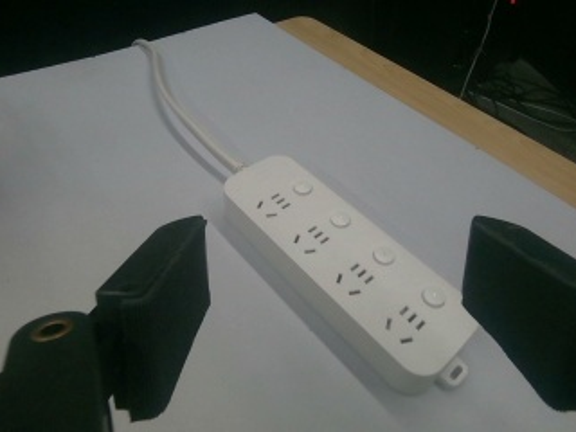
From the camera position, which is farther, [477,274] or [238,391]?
[238,391]

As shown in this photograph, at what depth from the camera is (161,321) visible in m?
0.070

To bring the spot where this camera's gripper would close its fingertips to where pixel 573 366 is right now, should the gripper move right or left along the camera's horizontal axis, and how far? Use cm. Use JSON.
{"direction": "right", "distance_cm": 4.0}

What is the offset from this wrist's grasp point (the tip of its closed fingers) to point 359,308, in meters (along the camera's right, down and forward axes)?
(0.033, 0.048, 0.124)

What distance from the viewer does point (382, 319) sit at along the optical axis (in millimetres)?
232

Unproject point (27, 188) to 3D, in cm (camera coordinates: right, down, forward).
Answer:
(-22.2, -2.4, 33.3)

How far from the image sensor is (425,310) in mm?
236

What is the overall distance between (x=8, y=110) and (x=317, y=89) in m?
0.331

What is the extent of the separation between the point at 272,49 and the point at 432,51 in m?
1.531

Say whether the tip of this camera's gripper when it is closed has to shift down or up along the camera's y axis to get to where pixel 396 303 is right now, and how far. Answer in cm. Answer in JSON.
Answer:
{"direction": "down", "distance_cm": 4.5}

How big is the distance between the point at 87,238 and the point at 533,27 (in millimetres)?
2053

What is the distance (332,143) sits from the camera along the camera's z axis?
15.39 inches

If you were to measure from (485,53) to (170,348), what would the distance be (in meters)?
2.100

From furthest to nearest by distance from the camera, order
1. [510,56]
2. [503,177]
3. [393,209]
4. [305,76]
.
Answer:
[510,56] > [305,76] > [503,177] > [393,209]

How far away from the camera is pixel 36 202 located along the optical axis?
323 mm

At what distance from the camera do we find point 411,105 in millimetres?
460

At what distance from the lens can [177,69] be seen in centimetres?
47.6

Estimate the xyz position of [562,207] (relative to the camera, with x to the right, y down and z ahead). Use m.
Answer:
(0.245, -0.007, 0.344)

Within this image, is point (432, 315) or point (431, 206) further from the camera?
point (431, 206)

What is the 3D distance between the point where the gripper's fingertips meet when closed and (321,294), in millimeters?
144

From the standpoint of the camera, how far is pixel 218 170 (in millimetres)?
360

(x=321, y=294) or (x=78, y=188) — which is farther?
(x=78, y=188)

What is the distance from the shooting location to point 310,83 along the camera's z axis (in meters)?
0.465

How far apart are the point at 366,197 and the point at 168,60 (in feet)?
1.039

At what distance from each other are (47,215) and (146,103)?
169 mm

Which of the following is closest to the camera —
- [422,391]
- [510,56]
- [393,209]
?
[422,391]

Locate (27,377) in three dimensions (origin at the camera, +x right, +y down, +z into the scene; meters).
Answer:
(-0.034, 0.021, 0.052)
